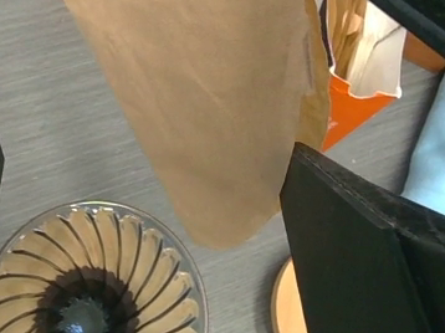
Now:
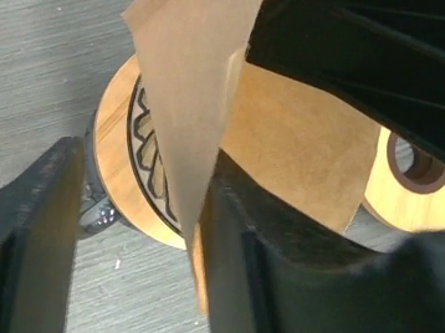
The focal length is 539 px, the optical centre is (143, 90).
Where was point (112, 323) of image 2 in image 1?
out of view
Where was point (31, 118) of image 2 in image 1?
out of view
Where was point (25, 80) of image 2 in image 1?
out of view
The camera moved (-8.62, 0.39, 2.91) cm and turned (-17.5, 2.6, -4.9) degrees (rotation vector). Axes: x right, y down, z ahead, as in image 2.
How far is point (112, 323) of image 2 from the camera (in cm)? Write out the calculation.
In image 1: out of view, so can't triangulate
Depth ≈ 37.1 cm
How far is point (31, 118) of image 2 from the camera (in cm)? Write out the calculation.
In image 1: out of view, so can't triangulate
Depth ≈ 38.0 cm
